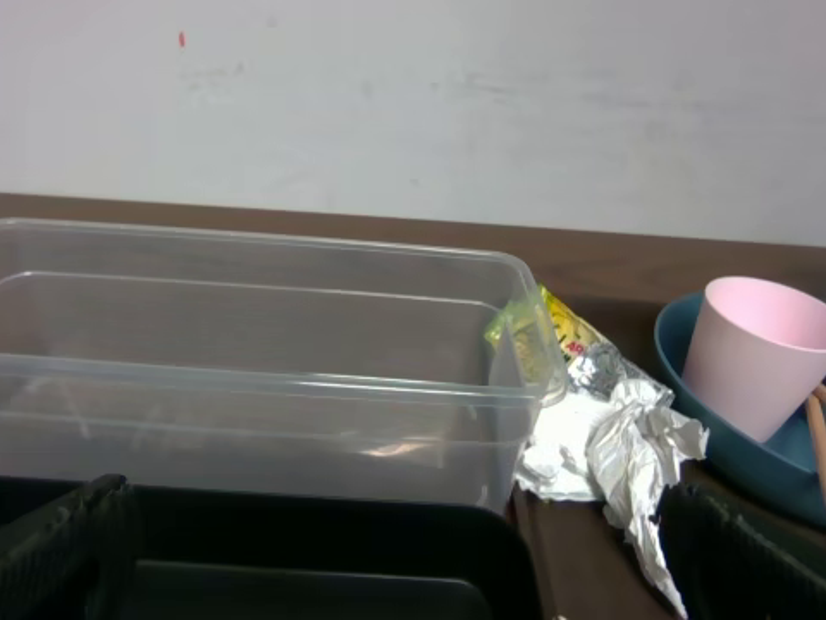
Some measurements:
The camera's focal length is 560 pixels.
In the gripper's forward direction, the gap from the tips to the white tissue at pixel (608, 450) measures 15.0 cm.
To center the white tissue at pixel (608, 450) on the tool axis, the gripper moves 10.5 cm to the right and 11.3 cm down.
